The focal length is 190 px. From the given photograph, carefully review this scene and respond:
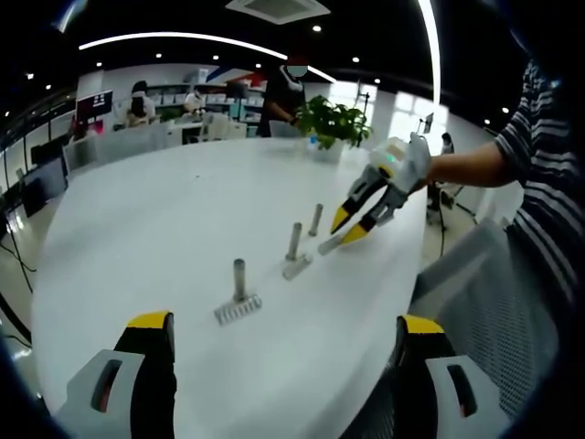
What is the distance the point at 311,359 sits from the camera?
155 millimetres

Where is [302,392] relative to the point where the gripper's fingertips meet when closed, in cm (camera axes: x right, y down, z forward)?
(0.7, 8.8, 0.9)

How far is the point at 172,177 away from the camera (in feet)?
1.609

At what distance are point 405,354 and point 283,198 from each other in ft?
1.349

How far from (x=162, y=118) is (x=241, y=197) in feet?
11.720

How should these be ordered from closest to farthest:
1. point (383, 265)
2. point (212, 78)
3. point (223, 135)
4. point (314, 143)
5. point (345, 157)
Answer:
point (383, 265) < point (314, 143) < point (345, 157) < point (223, 135) < point (212, 78)

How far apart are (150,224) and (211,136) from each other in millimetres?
2577

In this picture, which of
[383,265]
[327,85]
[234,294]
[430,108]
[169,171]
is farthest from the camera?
[327,85]

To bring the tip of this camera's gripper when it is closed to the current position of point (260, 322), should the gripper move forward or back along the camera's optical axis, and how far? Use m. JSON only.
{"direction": "forward", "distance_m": 0.070}

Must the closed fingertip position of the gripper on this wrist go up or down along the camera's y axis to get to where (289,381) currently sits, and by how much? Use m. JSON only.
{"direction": "down", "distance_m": 0.081}

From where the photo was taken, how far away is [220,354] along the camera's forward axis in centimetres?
14.5

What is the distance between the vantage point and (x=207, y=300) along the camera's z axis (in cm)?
19.5

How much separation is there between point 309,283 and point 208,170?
503 millimetres

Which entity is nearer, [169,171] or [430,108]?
[169,171]

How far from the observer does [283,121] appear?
1.371 metres

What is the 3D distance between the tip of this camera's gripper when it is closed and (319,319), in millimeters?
98

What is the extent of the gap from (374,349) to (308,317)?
3.34 inches

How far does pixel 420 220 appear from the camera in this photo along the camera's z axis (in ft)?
1.572

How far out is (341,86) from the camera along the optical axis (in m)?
4.081

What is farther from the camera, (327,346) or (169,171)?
(169,171)

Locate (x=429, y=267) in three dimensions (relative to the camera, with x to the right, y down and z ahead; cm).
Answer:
(25.1, 7.4, 27.9)

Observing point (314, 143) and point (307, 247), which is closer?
point (307, 247)

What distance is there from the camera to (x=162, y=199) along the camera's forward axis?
1.222 ft

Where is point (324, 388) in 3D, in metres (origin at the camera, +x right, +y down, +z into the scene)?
(0.032, 0.147, 0.129)

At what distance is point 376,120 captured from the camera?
3.900m

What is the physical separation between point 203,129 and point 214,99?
2087mm

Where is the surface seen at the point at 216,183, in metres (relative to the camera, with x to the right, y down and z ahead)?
(-0.198, -0.116, 0.486)
